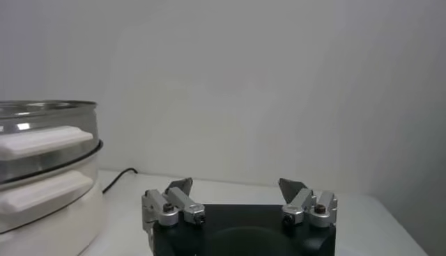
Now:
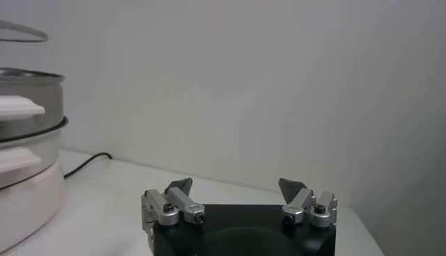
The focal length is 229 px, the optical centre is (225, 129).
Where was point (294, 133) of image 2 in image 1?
[309, 131]
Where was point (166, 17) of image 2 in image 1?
[176, 35]
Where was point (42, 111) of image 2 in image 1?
[91, 137]
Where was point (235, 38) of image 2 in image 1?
[243, 48]
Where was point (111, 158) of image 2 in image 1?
[136, 172]
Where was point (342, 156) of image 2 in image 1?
[358, 148]
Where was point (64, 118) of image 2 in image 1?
[99, 141]
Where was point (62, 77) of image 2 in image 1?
[95, 104]
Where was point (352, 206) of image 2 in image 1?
[374, 195]
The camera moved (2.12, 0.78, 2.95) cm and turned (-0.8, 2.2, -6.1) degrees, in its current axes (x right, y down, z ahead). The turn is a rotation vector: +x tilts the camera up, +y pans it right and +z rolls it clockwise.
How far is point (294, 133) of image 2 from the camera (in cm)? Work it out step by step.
Same point in image 1: (309, 131)
Lens distortion: small
With the camera's turn undone = (309, 131) rotated by (0.8, -2.2, 6.1) degrees = (299, 136)
Disparity in x = 299 - 294 = 5 px, too small to triangulate
Depth by eye ~ 50.9 cm
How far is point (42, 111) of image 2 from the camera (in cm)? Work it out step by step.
Same point in image 1: (91, 137)
Lens distortion: small
With the camera's turn undone = (91, 137) rotated by (0.8, -2.2, 6.1) degrees = (79, 119)
Disparity in x = 79 - 42 = 37 px
Pixels from centre = 79 - 225 = -146 px
Depth = (focal length * move right - pixels from centre * move ahead) / disparity = (229 * 2.12 - (-146) * 2.95) / 37 = (485.48 - (-430.7)) / 37 = 916.18 / 37 = 24.8 cm
